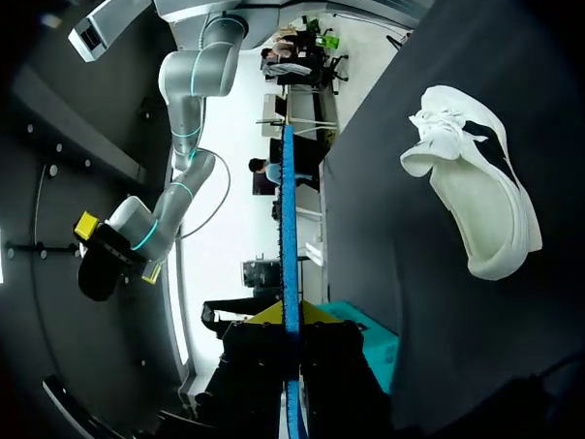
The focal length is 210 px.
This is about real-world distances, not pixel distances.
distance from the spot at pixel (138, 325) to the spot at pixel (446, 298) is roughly 363.2cm
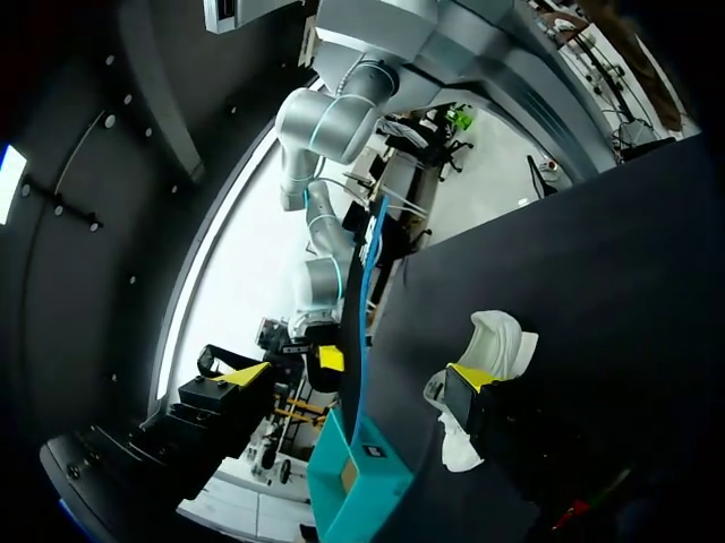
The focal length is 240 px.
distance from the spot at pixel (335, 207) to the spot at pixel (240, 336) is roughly 224.9cm
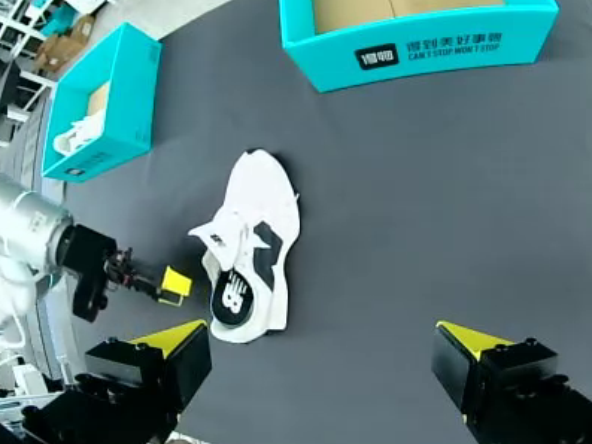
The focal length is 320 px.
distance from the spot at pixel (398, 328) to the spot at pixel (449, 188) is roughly 21.3cm
